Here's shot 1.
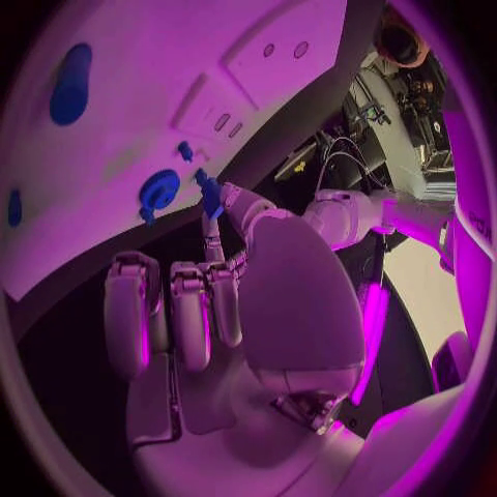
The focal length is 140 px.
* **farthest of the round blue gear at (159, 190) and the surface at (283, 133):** surface at (283, 133)
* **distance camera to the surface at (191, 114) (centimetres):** 10.6
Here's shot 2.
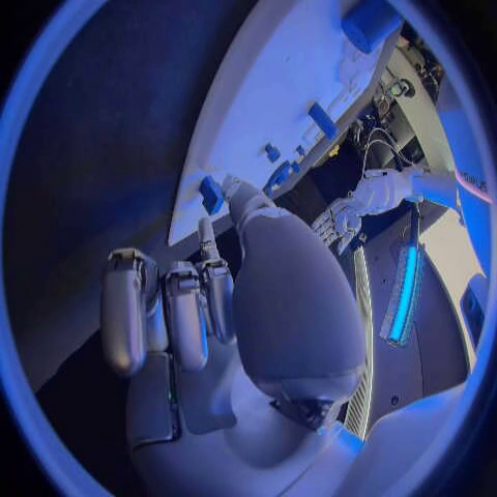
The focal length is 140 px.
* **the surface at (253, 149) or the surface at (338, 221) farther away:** surface at (338, 221)
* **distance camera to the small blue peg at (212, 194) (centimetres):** 12.2
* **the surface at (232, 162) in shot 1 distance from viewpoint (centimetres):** 27.9
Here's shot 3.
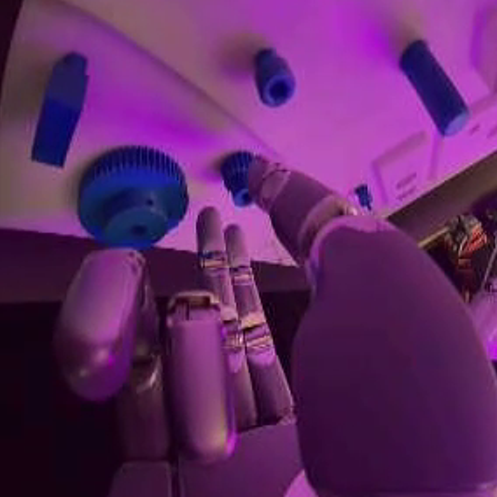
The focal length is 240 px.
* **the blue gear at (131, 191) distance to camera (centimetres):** 11.2
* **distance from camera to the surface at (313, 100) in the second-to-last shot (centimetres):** 10.9
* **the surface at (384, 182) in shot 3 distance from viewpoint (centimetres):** 20.7
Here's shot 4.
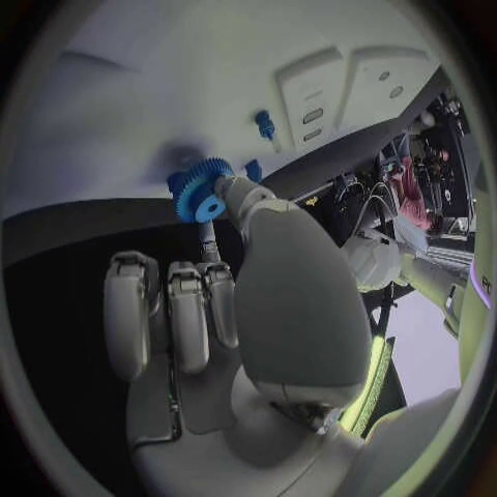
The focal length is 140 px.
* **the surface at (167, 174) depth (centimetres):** 12.5
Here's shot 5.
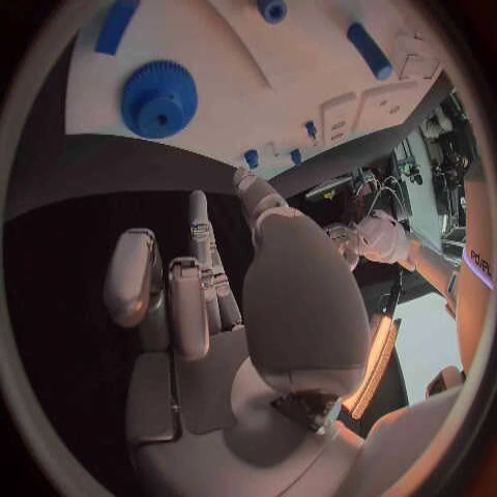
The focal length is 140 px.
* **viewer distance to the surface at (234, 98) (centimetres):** 10.5
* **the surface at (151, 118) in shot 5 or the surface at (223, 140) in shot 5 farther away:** surface at (223, 140) in shot 5
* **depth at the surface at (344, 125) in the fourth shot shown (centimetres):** 13.9
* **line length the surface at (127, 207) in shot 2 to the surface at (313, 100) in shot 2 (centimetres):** 19.6
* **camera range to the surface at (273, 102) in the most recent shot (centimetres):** 11.7
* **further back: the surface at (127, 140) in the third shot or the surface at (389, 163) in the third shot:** surface at (389, 163) in the third shot
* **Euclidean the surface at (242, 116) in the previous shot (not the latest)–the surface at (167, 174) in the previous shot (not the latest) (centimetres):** 8.8
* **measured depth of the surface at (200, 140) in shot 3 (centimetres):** 12.0
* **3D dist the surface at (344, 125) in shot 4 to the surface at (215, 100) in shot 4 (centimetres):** 18.5
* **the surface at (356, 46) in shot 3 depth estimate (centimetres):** 8.4
